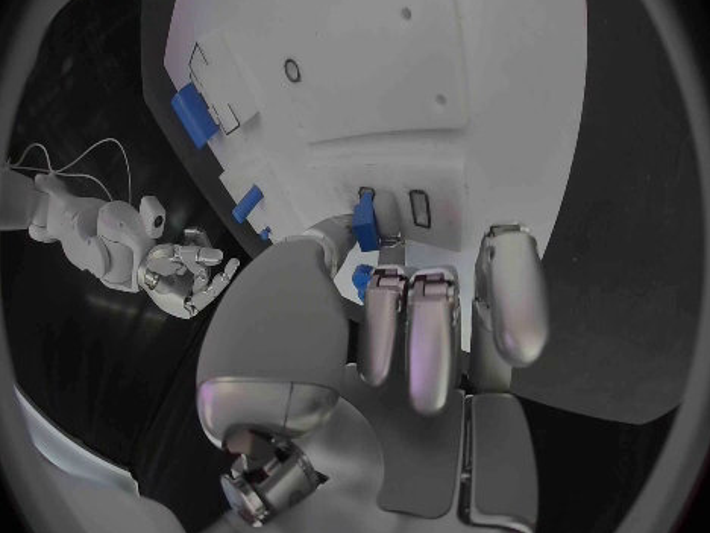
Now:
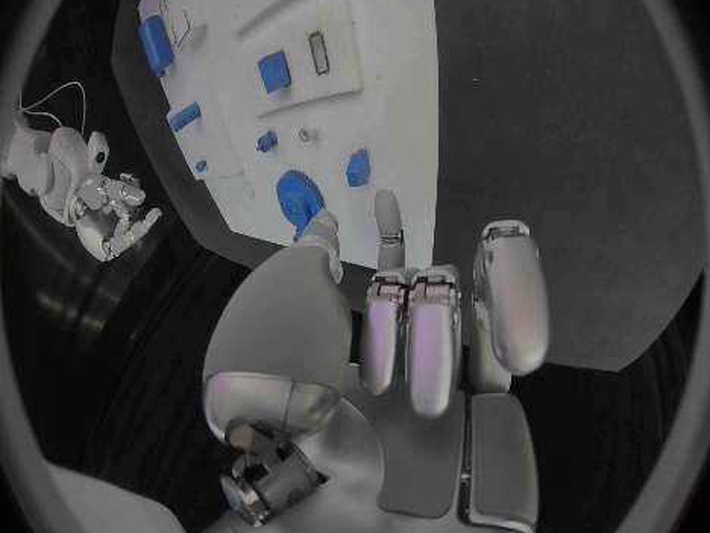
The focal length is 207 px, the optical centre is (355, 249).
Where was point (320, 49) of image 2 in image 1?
[423, 206]
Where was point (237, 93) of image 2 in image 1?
[307, 190]
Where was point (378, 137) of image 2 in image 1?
[469, 277]
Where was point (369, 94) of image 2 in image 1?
[468, 249]
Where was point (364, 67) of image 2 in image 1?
[469, 228]
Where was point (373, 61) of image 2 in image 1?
[480, 227]
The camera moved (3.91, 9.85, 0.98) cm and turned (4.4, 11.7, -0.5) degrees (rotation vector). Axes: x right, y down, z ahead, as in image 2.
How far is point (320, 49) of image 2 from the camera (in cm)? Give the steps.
Match in image 1: (423, 206)
Lens distortion: too large to triangulate
Estimated depth ≈ 11.5 cm
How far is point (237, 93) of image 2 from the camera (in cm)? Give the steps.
Match in image 1: (307, 190)
Lens distortion: too large to triangulate
Estimated depth ≈ 17.1 cm
